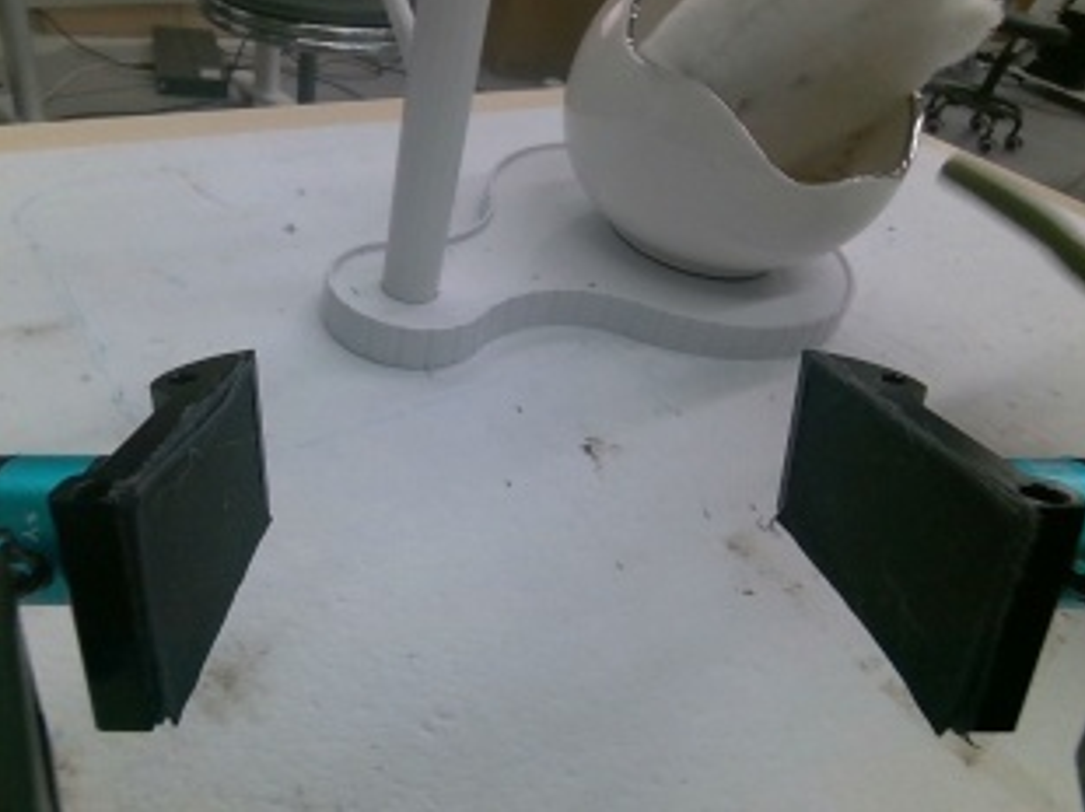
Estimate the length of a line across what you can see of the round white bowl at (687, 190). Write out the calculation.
Physical size ≈ 12.2 cm
Edges: (571, 73), (869, 220)
Apparent size = √((869 − 571)² + (220 − 73)²) = 332 px
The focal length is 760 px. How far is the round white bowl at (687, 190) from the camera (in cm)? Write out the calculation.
Depth = focal length × physical size ÷ apparent size = 760 × 12.2 ÷ 332 = 27.9 cm
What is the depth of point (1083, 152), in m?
3.204
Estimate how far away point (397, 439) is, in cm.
22.2
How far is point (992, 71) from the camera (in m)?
3.386
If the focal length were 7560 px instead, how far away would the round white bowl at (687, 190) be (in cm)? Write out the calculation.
Depth = focal length × physical size ÷ apparent size = 7560 × 12.2 ÷ 332 = 277.8 cm
